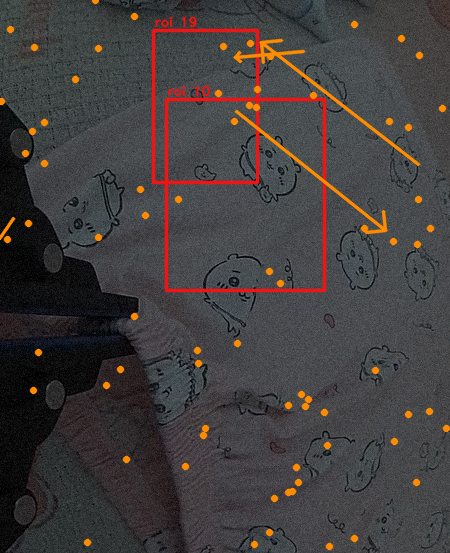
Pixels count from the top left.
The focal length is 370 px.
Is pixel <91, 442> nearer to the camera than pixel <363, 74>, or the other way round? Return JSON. {"answer": "pixel <91, 442>"}
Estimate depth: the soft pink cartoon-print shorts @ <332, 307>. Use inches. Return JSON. {"answer_in": 9.1}
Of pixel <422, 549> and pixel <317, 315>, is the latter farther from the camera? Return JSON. {"answer": false}
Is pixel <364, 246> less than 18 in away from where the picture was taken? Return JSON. {"answer": true}
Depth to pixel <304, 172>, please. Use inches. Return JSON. {"answer_in": 9.2}
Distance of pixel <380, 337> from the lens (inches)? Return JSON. {"answer_in": 9.7}
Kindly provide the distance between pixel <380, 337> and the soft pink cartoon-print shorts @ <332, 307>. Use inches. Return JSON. {"answer_in": 1.9}
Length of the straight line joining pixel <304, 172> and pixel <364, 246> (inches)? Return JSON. {"answer_in": 2.6}
